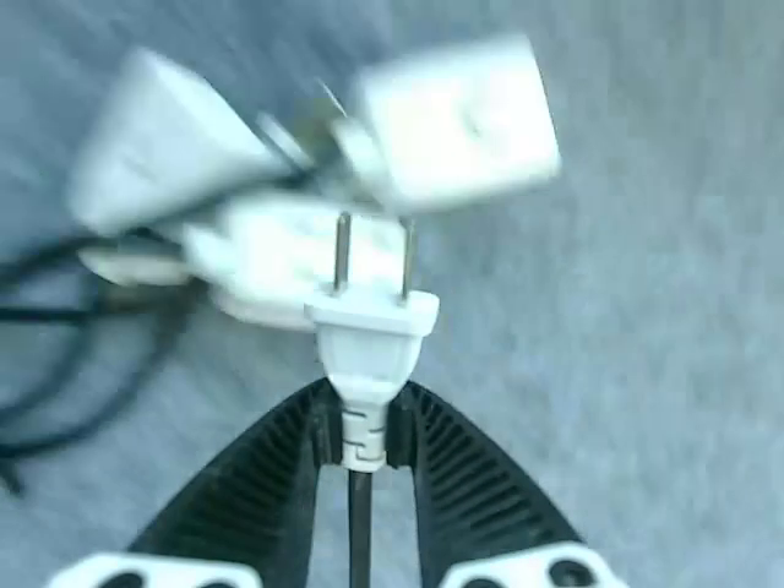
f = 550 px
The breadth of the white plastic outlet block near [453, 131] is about 5.4 cm.
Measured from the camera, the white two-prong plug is 12.0 cm away.
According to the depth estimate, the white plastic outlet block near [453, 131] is 13.9 cm from the camera.
